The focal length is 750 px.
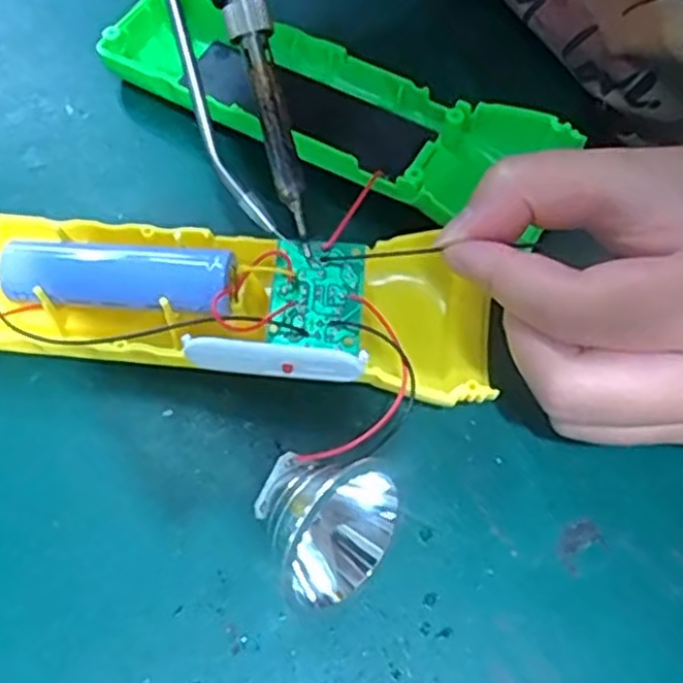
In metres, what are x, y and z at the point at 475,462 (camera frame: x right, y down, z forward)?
(0.040, 0.036, 0.222)

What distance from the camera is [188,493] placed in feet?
0.70

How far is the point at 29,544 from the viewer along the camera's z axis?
20.4cm

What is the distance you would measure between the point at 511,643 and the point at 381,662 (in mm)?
35

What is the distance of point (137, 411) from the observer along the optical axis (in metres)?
0.22

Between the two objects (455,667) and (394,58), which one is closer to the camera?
(455,667)

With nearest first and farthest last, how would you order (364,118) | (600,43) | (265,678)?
1. (265,678)
2. (600,43)
3. (364,118)

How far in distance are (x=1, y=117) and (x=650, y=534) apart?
25.6 centimetres

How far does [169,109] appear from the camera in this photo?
0.891 ft

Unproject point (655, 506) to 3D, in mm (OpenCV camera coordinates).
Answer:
(91, 48, 219)

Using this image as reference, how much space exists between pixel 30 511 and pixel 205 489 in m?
0.05

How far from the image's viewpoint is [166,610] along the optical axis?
0.20 m

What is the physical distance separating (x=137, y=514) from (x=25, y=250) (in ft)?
0.27

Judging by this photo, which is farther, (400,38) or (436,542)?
(400,38)

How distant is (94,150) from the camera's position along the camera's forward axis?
0.26 meters

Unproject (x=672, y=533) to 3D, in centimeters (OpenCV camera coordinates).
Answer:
(9.5, 5.5, 21.5)

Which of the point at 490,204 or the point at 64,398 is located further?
the point at 64,398

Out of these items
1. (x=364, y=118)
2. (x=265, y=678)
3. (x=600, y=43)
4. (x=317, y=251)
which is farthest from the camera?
(x=364, y=118)

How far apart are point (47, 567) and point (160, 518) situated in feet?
0.11

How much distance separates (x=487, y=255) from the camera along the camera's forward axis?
7.67 inches

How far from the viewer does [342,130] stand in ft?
0.96

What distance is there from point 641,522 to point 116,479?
152 mm

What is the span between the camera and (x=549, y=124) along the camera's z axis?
0.25 meters
